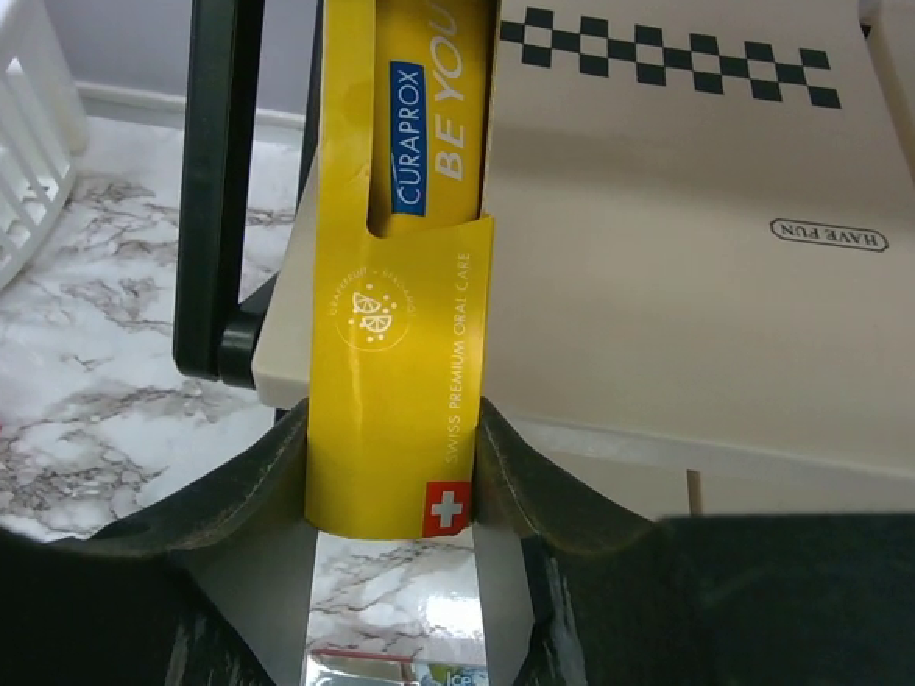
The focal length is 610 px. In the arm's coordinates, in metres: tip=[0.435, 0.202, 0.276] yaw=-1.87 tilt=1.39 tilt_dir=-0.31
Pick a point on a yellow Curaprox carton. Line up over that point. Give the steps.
Yellow Curaprox carton: pixel (404, 279)
Spot straight below the gripper: (395, 411)
Offset right in the image ≈ 0.001 m
Offset up in the image ≈ 0.011 m
Image right, in the arm's axes = (cos(yaw), sin(yaw)) = (cos(-1.87), sin(-1.87)) = (-0.295, -0.956)
Image up, in the arm's axes = (-sin(yaw), cos(yaw)) = (0.956, -0.295)
Move = offset right * image right + offset up * image up = 0.001 * (-0.295, -0.956) + 0.011 * (0.956, -0.295) = (0.010, -0.004) m
New position = tip + move = (0.435, 0.202) + (0.010, -0.004) = (0.445, 0.198) m
Distance to move = sqrt(0.010^2 + (-0.004)^2) = 0.011 m
Lined up to begin with (within 0.02 m)? 0.011 < 0.02, so yes
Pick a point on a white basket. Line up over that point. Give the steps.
White basket: pixel (2, 123)
Spot straight below the gripper: (395, 411)
Offset right in the image ≈ -0.239 m
Offset up in the image ≈ 0.237 m
Image right, in the arm's axes = (cos(yaw), sin(yaw)) = (cos(-1.87), sin(-1.87)) = (-0.295, -0.956)
Image up, in the arm's axes = (-sin(yaw), cos(yaw)) = (0.956, -0.295)
Move = offset right * image right + offset up * image up = -0.239 * (-0.295, -0.956) + 0.237 * (0.956, -0.295) = (0.297, 0.159) m
New position = tip + move = (0.435, 0.202) + (0.297, 0.159) = (0.732, 0.361) m
Distance to move = sqrt(0.297^2 + 0.159^2) = 0.337 m
Lined up to begin with (within 0.02 m)? 0.337 >= 0.02, so no
